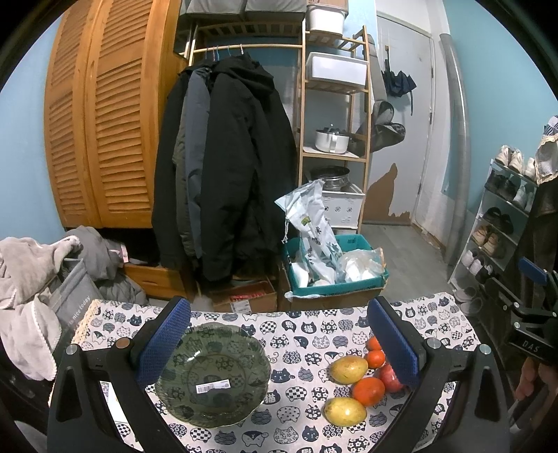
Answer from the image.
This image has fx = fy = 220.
Let me know the depth of the spot at pixel (279, 72).
Somewhere near 33.8 inches.
What's the distance between the spot at pixel (204, 400) and the spot at pixel (332, 187)?
About 36.4 inches.
Work out which of the spot at pixel (332, 187) and the spot at pixel (396, 237) is closer to the camera.
The spot at pixel (332, 187), I think.
Along the viewing direction, how far away is the spot at pixel (261, 202)?
Estimated at 27.1 inches.
Can you tell me whether the spot at pixel (204, 400) or the spot at pixel (414, 183) is closer to the camera?
The spot at pixel (204, 400) is closer to the camera.
